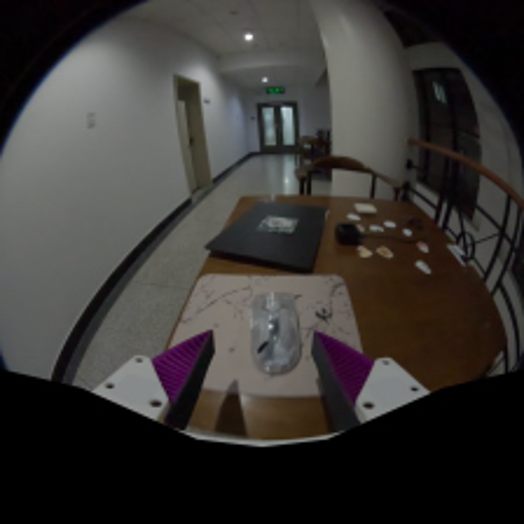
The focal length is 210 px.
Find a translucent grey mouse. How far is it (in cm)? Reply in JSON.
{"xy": [277, 333], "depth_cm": 23.8}
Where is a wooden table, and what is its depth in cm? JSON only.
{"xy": [410, 316], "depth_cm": 25.7}
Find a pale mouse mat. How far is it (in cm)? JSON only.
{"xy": [223, 305], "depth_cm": 31.7}
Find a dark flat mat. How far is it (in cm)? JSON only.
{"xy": [274, 230], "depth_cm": 48.1}
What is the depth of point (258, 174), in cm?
428.3
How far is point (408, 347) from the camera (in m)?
0.216
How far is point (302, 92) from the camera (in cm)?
474.8
